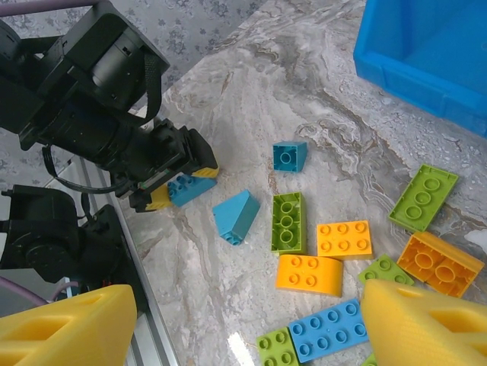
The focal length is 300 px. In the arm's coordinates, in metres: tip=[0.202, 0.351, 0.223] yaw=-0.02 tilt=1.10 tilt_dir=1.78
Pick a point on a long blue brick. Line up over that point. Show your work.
Long blue brick: pixel (335, 329)
Spot straight below the gripper: (349, 350)
Error right in the picture: about -0.007 m
Error up in the picture: about 0.015 m
Picture right, in the arm's axes = (cos(yaw), sin(yaw)) = (cos(-0.02), sin(-0.02)) = (1.000, -0.020)
Picture up, in the arm's axes = (-sin(yaw), cos(yaw)) = (0.020, 1.000)
Move = error right * picture right + error up * picture up = -0.007 * (1.000, -0.020) + 0.015 * (0.020, 1.000) = (-0.007, 0.015) m
New position = tip + move = (0.202, 0.351) + (-0.007, 0.015) = (0.195, 0.366) m
Length of the move = sqrt((-0.007)^2 + 0.015^2) = 0.017 m
Lined up before moving (within 0.02 m)? 0.017 < 0.02, so yes
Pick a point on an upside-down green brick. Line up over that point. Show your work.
Upside-down green brick: pixel (288, 222)
Spot straight below the gripper: (349, 350)
Error right in the picture: about -0.037 m
Error up in the picture: about 0.120 m
Picture right, in the arm's axes = (cos(yaw), sin(yaw)) = (cos(-0.02), sin(-0.02)) = (1.000, -0.020)
Picture up, in the arm's axes = (-sin(yaw), cos(yaw)) = (0.020, 1.000)
Move = error right * picture right + error up * picture up = -0.037 * (1.000, -0.020) + 0.120 * (0.020, 1.000) = (-0.035, 0.121) m
New position = tip + move = (0.202, 0.351) + (-0.035, 0.121) = (0.167, 0.472) m
Length of the move = sqrt((-0.035)^2 + 0.121^2) = 0.126 m
Lined up before moving (within 0.02 m)? 0.126 >= 0.02, so no
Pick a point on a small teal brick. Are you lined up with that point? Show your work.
Small teal brick: pixel (289, 155)
Spot straight below the gripper: (349, 350)
Error right in the picture: about -0.024 m
Error up in the picture: about 0.199 m
Picture right, in the arm's axes = (cos(yaw), sin(yaw)) = (cos(-0.02), sin(-0.02)) = (1.000, -0.020)
Picture up, in the arm's axes = (-sin(yaw), cos(yaw)) = (0.020, 1.000)
Move = error right * picture right + error up * picture up = -0.024 * (1.000, -0.020) + 0.199 * (0.020, 1.000) = (-0.020, 0.199) m
New position = tip + move = (0.202, 0.351) + (-0.020, 0.199) = (0.182, 0.550) m
Length of the move = sqrt((-0.020)^2 + 0.199^2) = 0.200 m
Lined up (within 0.02 m)? 0.200 >= 0.02, so no
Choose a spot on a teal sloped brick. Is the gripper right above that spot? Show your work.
Teal sloped brick: pixel (237, 216)
Spot straight below the gripper: (349, 350)
Error right in the picture: about -0.089 m
Error up in the picture: about 0.132 m
Picture right, in the arm's axes = (cos(yaw), sin(yaw)) = (cos(-0.02), sin(-0.02)) = (1.000, -0.020)
Picture up, in the arm's axes = (-sin(yaw), cos(yaw)) = (0.020, 1.000)
Move = error right * picture right + error up * picture up = -0.089 * (1.000, -0.020) + 0.132 * (0.020, 1.000) = (-0.086, 0.134) m
New position = tip + move = (0.202, 0.351) + (-0.086, 0.134) = (0.116, 0.485) m
Length of the move = sqrt((-0.086)^2 + 0.134^2) = 0.159 m
Lined up (within 0.02 m)? 0.159 >= 0.02, so no
